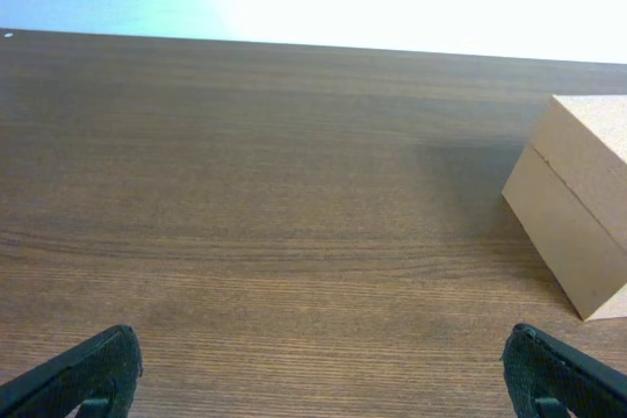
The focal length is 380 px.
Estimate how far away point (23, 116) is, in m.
0.40
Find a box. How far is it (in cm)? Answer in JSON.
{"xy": [599, 191], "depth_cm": 24.1}
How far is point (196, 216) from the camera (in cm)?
31.1
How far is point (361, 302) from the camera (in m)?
0.26
